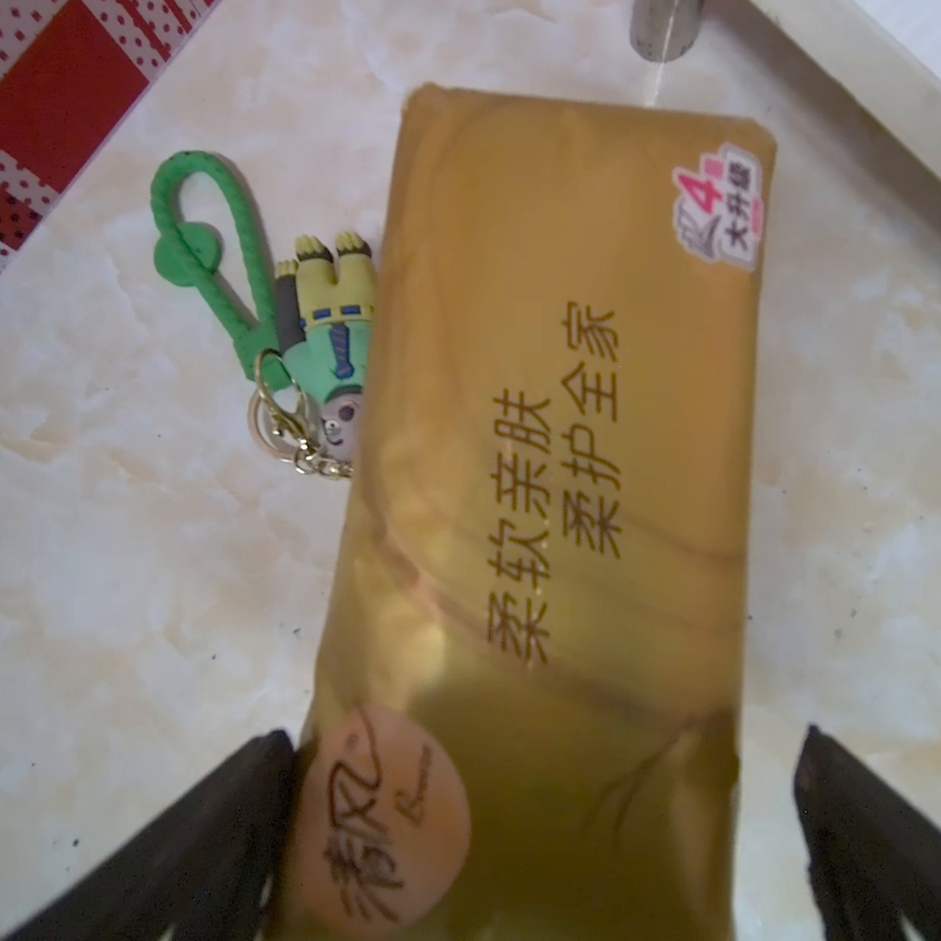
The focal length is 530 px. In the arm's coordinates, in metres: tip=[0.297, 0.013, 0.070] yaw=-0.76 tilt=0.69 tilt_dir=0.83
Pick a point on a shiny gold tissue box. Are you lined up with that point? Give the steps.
Shiny gold tissue box: at (551, 457)
Where the gripper would land if lowered straight down: (539, 695)
Gap right in the image: about 0.003 m
Gap up in the image: about 0.048 m
Image right, in the arm's axes = (cos(yaw), sin(yaw)) = (cos(-0.76), sin(-0.76)) = (0.725, -0.689)
Image up, in the arm's axes = (-sin(yaw), cos(yaw)) = (0.689, 0.725)
Move = gap right * image right + gap up * image up = 0.003 * (0.725, -0.689) + 0.048 * (0.689, 0.725) = (0.035, 0.033) m
Goal = tip + move = (0.297, 0.013) + (0.035, 0.033) = (0.332, 0.046) m
Distance to move = sqrt(0.035^2 + 0.033^2) = 0.048 m
Lined up (within 0.02 m)? 0.048 >= 0.02, so no
